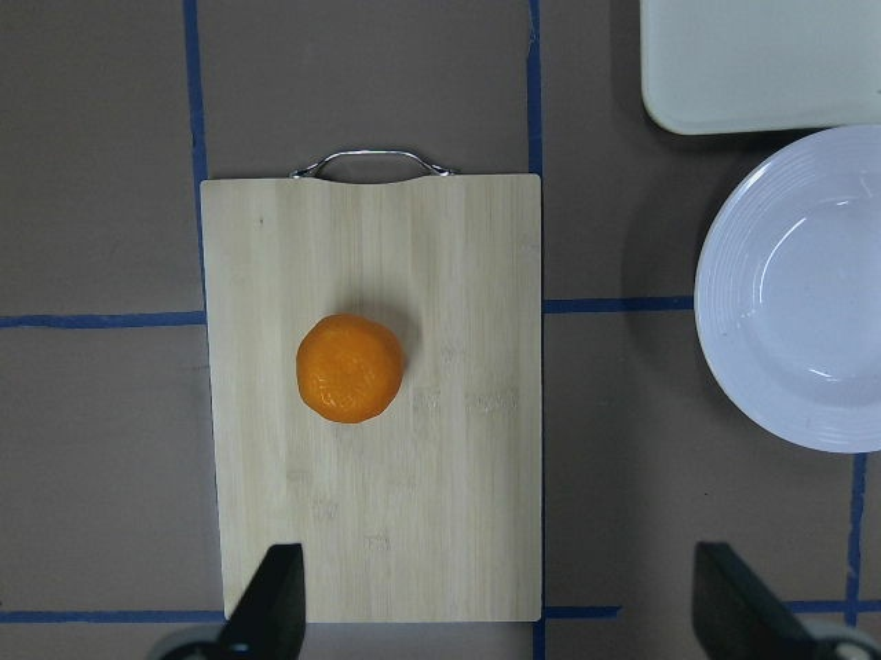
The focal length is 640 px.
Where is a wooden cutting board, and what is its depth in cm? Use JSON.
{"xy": [410, 508], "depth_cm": 47.4}
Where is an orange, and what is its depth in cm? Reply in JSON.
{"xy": [350, 356], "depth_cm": 39.8}
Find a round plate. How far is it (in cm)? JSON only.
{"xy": [788, 288], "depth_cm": 45.3}
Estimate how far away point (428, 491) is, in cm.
47.2
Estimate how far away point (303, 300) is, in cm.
46.2
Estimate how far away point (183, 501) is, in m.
0.492
